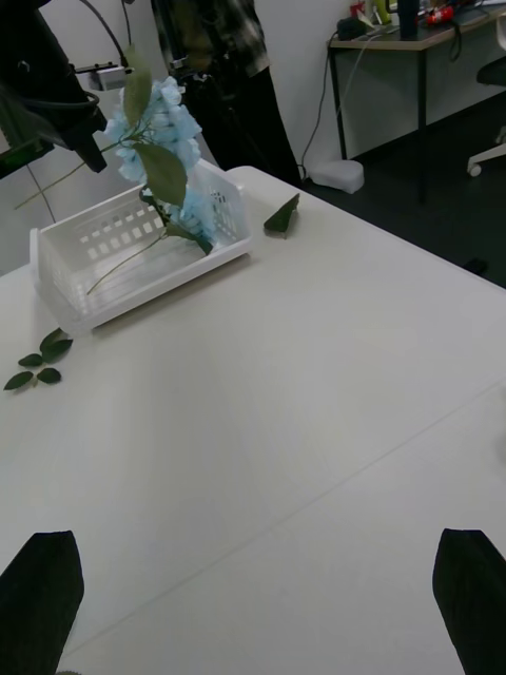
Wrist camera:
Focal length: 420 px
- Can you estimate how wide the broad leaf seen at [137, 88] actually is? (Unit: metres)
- Roughly 0.035 m.
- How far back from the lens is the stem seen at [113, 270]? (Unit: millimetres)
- Roughly 824 mm.
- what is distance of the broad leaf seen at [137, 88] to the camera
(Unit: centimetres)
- Roughly 58.5 cm.
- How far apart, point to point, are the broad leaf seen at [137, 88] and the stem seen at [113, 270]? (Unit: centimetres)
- Roughly 34.4 cm.
